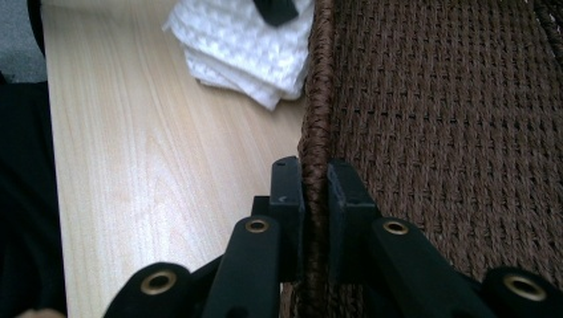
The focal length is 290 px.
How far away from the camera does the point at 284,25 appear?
0.199 metres

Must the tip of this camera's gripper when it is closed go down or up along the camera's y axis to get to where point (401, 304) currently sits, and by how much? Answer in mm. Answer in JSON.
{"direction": "down", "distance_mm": 20}

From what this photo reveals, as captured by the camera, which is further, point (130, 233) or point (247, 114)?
point (247, 114)

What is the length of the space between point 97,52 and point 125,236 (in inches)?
7.16

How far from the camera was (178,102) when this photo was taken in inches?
9.67

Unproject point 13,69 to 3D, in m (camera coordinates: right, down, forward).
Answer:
(-0.980, -0.328, 1.053)

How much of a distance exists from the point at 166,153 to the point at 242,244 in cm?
17.9

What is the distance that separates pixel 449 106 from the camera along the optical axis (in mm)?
253

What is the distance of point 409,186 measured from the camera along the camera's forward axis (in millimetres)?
213

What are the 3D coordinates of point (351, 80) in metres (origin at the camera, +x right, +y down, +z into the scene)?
(0.061, -0.069, 0.252)

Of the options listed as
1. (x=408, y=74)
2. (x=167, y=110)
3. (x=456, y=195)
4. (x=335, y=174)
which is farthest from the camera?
(x=408, y=74)

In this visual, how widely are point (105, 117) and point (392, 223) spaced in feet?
0.792

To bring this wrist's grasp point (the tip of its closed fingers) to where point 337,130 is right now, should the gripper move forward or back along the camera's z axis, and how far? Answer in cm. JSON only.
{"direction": "forward", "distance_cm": 11.4}

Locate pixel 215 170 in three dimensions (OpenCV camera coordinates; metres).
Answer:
(-0.049, 0.009, 0.218)

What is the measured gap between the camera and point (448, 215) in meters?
0.207

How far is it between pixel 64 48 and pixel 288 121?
221 mm

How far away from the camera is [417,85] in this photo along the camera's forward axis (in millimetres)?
261

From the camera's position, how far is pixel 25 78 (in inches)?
40.63

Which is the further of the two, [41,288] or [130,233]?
[41,288]

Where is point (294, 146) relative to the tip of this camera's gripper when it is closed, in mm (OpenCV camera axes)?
(2, -17, 121)

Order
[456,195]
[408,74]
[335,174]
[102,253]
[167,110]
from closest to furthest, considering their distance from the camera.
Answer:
[335,174] < [102,253] < [456,195] < [167,110] < [408,74]

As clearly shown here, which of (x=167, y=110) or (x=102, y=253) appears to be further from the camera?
(x=167, y=110)

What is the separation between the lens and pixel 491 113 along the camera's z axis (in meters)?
0.254

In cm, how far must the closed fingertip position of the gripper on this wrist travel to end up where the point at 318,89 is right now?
5.7

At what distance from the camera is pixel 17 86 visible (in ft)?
1.066

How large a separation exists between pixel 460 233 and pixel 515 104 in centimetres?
15.0

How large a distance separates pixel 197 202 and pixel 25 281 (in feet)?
0.592
